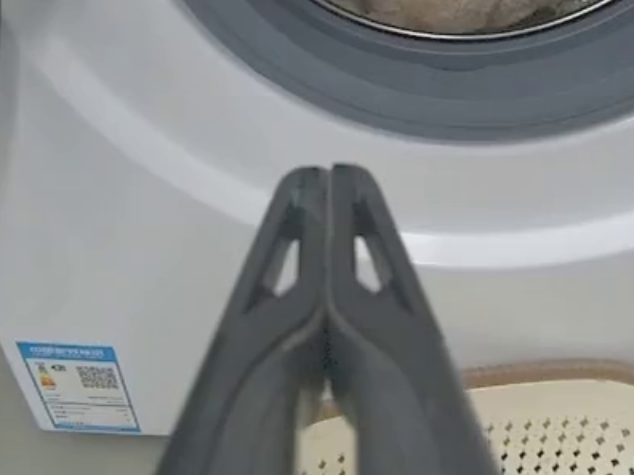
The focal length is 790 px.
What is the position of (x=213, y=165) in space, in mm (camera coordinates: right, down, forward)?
(-61, -41, 443)

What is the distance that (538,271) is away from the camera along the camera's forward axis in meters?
0.46

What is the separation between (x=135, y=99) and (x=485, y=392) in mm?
282

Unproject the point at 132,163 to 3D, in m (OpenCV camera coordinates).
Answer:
(-0.102, -0.040, 0.424)

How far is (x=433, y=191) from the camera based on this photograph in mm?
443

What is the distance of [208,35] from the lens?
38.8cm

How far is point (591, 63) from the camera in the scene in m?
0.40

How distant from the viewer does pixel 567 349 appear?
1.643ft

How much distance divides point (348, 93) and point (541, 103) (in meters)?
0.10

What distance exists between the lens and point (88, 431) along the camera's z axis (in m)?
0.62

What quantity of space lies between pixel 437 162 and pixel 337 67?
0.08 meters

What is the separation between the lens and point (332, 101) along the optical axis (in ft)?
1.34

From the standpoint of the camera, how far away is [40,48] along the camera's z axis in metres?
0.39

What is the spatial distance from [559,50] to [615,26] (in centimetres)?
3.3

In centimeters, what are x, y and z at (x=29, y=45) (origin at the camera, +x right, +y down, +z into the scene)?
(-14.3, -9.5, 38.1)

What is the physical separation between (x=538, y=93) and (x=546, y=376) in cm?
19.7

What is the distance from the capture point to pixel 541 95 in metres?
0.40
